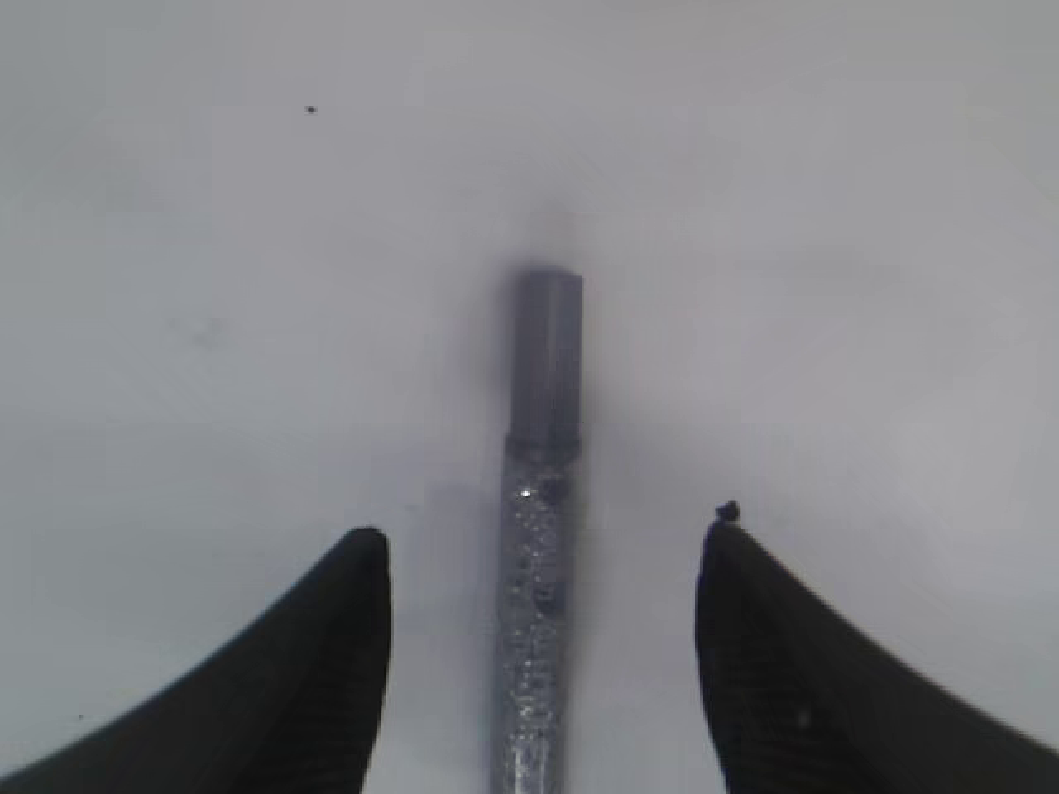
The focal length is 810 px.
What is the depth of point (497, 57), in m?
0.14
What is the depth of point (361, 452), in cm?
14.6
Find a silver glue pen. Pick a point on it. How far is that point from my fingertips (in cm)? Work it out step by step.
Where the fingertips would meet: pixel (549, 610), depth ≈ 12.0 cm
Silver glue pen: pixel (540, 563), depth ≈ 13.9 cm
Forward = object depth - fingertip depth = 13.9 - 12.0 = 1.9 cm
Right of the fingertips ≈ -0.1 cm
Down from the fingertips ≈ -0.2 cm
Straight-line distance = √(forward² + right² + down²) = √(1.9² + (-0.1)² + (-0.2)²) = 1.9 cm
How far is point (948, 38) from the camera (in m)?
0.14
